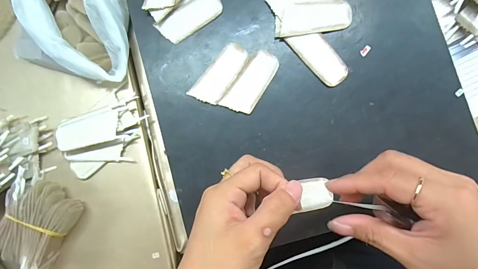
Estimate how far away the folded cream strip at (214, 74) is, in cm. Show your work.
Opposite edges: (243, 48), (199, 100)
Real span: about 7.1 cm
Span in pixels = sqrt((243 - 199)^2 + (100 - 48)^2) = 68 px
Focal length: about 300 px
Distance from the camera = focal length * real span / span in pixels = 300 * 7.1 / 68 = 31.3 cm
